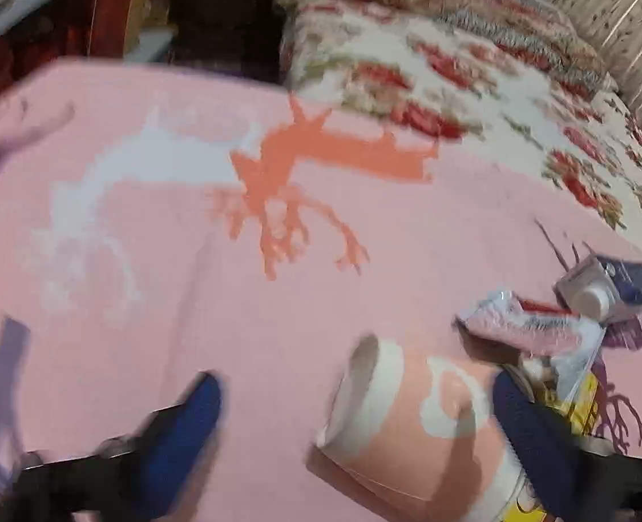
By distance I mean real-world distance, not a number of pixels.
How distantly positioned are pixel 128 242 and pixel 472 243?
238 mm

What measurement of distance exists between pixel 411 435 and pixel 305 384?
0.064 m

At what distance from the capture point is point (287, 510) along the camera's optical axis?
124 mm

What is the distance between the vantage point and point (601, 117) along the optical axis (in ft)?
3.109

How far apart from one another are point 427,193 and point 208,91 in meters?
0.225

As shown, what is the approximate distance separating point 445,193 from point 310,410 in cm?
21.1

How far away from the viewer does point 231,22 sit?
50.67 inches

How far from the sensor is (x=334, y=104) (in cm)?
44.3

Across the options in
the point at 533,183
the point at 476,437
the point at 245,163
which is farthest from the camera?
the point at 533,183

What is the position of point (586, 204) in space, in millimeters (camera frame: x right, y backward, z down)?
(472, -492, -112)

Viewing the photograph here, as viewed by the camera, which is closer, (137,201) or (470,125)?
(137,201)

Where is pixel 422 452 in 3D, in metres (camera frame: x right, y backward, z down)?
(0.035, -0.110, 0.069)

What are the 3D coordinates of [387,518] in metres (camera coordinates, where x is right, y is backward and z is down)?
(0.028, -0.129, 0.119)

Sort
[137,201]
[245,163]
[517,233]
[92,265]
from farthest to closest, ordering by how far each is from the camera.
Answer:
[517,233], [245,163], [137,201], [92,265]

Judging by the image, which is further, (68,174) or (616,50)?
(616,50)

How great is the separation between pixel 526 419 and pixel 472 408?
0.149ft

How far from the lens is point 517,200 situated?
12.21 inches

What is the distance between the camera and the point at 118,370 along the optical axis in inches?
5.57

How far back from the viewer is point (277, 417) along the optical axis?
0.489 feet

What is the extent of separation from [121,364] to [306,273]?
0.112m

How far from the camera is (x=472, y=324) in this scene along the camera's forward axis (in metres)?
0.195

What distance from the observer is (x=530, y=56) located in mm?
983

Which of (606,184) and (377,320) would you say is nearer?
(377,320)
